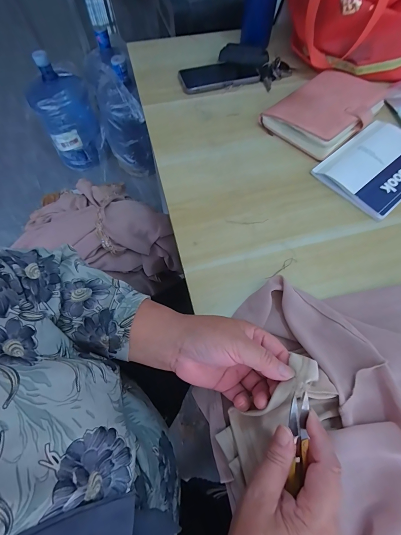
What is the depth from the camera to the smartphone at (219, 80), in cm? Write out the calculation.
Edges: (180, 83), (257, 69)
Physical size across the view ≈ 16.8 cm
Apparent size = √((257 − 180)² + (83 − 69)²) = 78 px
Focal length ≈ 270 px
Depth = focal length × physical size / apparent size = 270 × 16.8 / 78 = 58.2 cm
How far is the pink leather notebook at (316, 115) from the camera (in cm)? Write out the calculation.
Edges: (300, 150), (384, 83)
Physical size across the view ≈ 20.3 cm
Apparent size = √((384 − 300)² + (150 − 83)²) = 107 px
Depth = focal length × physical size / apparent size = 270 × 20.3 / 107 = 51.2 cm
